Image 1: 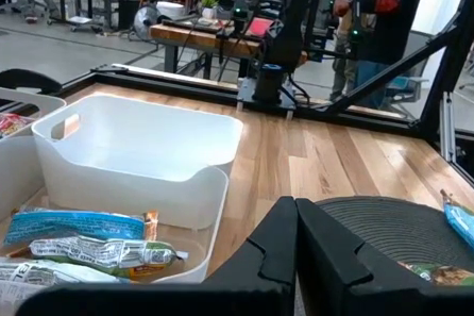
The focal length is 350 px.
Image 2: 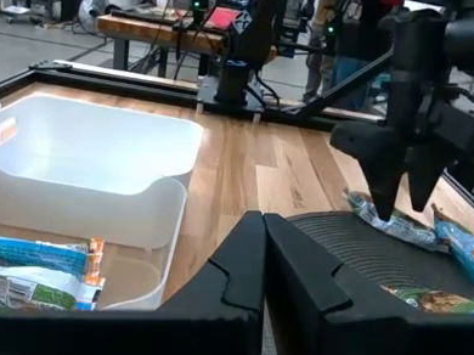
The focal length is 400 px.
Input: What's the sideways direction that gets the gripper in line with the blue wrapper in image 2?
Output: right
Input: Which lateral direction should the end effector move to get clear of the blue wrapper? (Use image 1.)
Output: right
